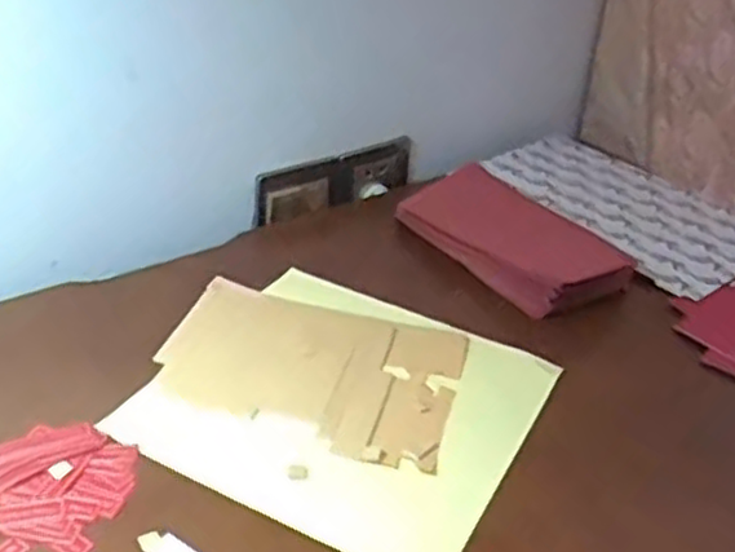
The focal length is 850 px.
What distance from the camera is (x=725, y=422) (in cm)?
57.8

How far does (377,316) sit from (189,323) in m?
0.137

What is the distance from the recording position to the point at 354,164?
805mm

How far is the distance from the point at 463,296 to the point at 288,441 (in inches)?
8.32

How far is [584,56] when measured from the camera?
89.0 centimetres

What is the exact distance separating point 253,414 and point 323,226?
237 mm

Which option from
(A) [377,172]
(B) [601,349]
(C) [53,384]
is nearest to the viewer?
(C) [53,384]

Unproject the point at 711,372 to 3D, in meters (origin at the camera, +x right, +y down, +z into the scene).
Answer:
(0.246, 0.069, 0.619)

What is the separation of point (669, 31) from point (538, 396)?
508 mm

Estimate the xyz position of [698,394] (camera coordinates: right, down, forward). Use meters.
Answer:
(0.229, 0.082, 0.599)

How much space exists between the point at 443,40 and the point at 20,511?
0.600 m

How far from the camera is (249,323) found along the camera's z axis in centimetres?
59.8

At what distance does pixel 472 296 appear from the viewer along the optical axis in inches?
26.24

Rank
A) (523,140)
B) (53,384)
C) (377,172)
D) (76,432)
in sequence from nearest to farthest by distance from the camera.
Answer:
(76,432)
(53,384)
(377,172)
(523,140)

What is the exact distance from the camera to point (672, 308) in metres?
0.683

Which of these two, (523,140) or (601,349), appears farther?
(523,140)

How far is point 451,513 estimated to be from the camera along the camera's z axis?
477mm

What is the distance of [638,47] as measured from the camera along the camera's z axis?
88.0 cm

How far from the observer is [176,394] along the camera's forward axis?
0.535m

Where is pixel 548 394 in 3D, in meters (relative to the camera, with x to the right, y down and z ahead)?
(0.121, 0.079, 0.577)

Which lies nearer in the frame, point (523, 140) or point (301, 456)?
point (301, 456)

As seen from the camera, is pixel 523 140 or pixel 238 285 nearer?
pixel 238 285

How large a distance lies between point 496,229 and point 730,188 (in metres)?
0.596
